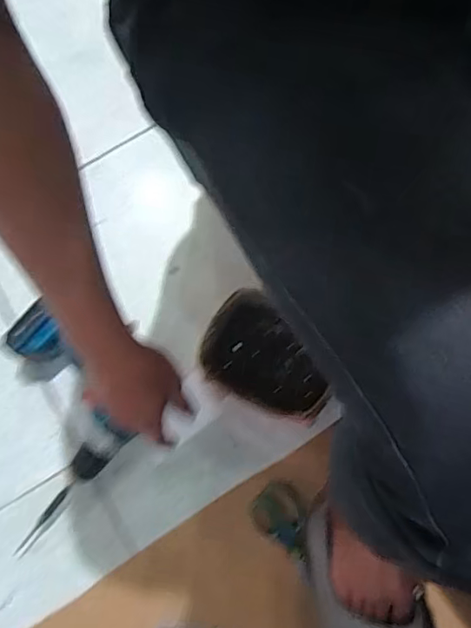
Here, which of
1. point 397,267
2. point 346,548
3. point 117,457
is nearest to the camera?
point 397,267

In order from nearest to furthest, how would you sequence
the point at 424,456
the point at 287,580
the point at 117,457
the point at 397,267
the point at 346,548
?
the point at 424,456
the point at 397,267
the point at 346,548
the point at 287,580
the point at 117,457

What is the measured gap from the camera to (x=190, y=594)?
66.0 cm

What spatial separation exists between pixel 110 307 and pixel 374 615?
441mm

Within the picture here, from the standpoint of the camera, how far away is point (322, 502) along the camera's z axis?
2.111ft

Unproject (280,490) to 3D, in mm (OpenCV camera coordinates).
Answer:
(61, 241, 683)

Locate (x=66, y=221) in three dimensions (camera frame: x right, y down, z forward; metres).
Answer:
(-0.128, -0.069, 0.428)

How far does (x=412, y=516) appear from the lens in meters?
0.214

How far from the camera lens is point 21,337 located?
2.380 ft

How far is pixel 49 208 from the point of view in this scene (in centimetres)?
41.7

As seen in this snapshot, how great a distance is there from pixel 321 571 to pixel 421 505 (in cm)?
45.6

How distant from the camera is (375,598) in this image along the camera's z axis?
0.547 m

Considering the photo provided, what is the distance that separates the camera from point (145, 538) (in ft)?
2.260

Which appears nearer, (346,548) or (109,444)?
(346,548)

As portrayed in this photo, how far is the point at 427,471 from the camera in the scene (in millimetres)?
198

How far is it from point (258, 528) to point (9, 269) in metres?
0.541

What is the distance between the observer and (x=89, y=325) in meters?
0.445

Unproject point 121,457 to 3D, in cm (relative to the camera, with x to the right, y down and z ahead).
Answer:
(-15.7, 19.9, 71.7)

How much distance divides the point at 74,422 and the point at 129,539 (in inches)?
7.15

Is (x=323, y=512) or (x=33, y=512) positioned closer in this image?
(x=323, y=512)

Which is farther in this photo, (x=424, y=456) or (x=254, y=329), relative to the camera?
(x=254, y=329)

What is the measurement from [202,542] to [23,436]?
297 mm

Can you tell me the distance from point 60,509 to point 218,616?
0.850 ft
